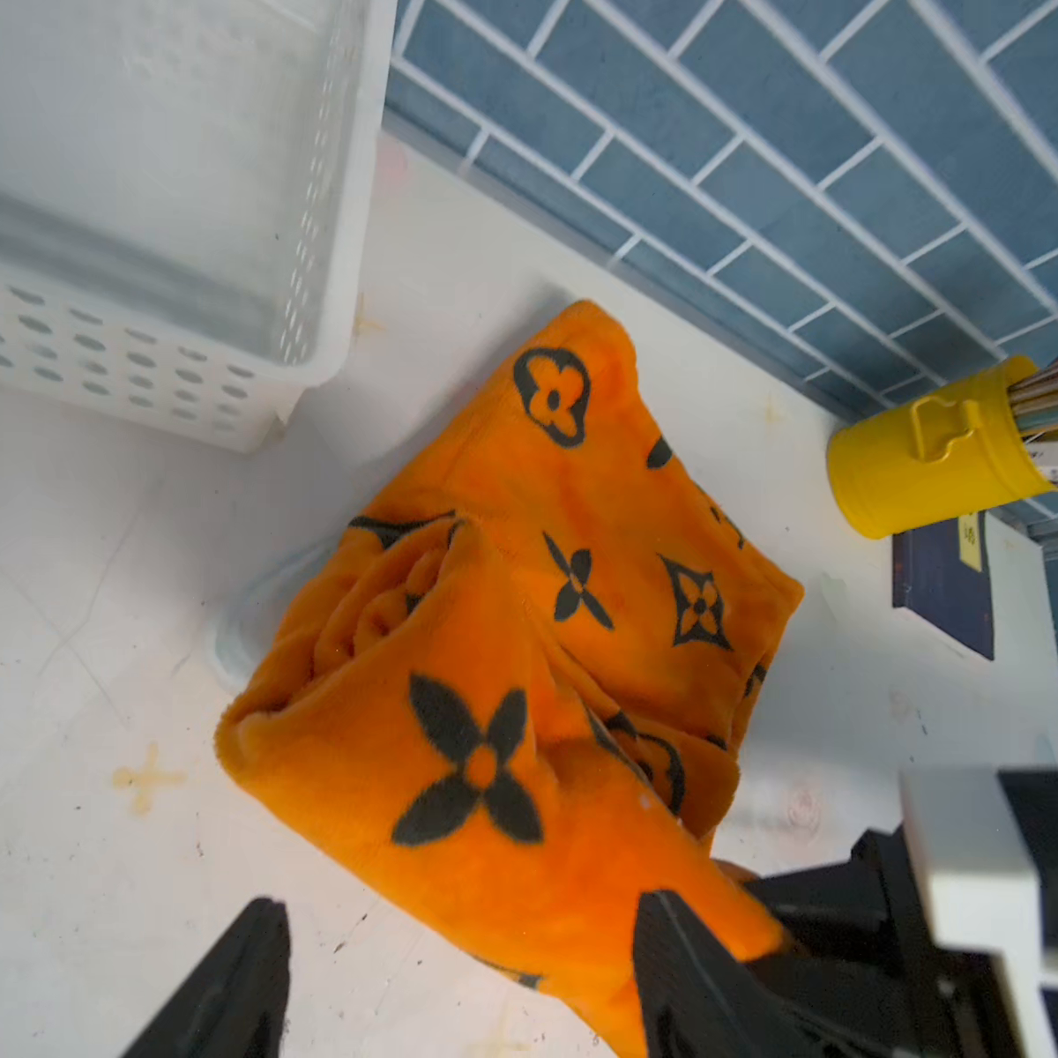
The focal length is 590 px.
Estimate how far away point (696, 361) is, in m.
0.427
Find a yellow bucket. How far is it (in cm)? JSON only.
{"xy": [933, 460], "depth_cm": 41.2}
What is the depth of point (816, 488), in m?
0.468
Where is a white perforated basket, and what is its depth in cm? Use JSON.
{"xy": [56, 204], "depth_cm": 24.1}
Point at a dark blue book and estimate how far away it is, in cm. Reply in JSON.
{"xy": [944, 592], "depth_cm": 50.9}
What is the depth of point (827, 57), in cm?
29.4
